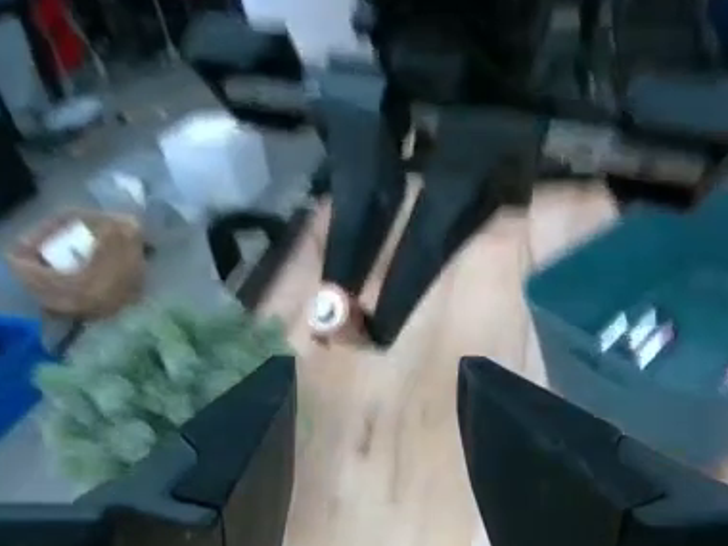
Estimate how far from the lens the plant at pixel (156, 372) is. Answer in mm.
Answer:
around 322 millimetres
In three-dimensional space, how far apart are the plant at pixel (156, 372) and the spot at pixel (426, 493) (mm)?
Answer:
around 178 millimetres
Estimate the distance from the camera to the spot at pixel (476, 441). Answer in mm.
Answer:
around 95 millimetres
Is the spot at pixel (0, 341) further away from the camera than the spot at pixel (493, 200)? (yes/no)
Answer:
yes
